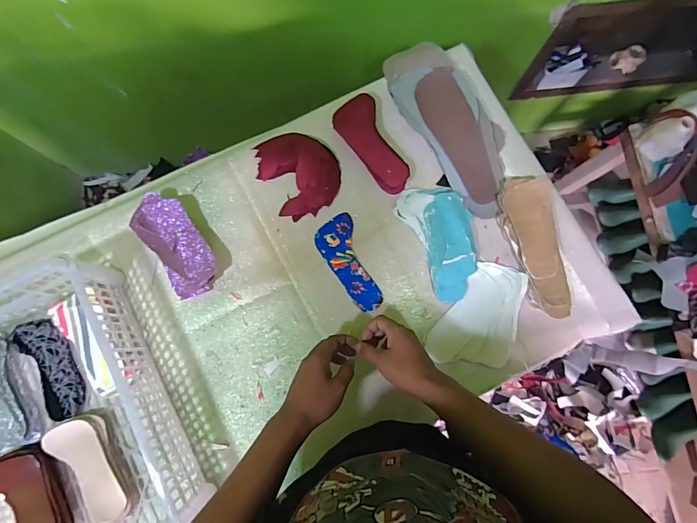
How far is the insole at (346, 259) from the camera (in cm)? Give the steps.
Endpoints: (333, 217), (371, 312)
True size ≈ 18.5 cm
Size in pixels = √((371 - 333)² + (312 - 217)²) = 102 px
Focal length ≈ 390 px
Distance from the camera = focal length · true size / size in pixels = 390 · 18.5 / 102 = 70.7 cm
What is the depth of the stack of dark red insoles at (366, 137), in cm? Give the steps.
Endpoints: (340, 106), (405, 187)
True size ≈ 19.0 cm
Size in pixels = √((405 - 340)² + (187 - 106)²) = 104 px
Distance from the camera = focal length · true size / size in pixels = 390 · 19.0 / 104 = 71.2 cm
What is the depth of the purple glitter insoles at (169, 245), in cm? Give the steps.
Endpoints: (143, 197), (208, 291)
True size ≈ 20.1 cm
Size in pixels = √((208 - 143)² + (291 - 197)²) = 114 px
Distance from the camera = focal length · true size / size in pixels = 390 · 20.1 / 114 = 68.8 cm
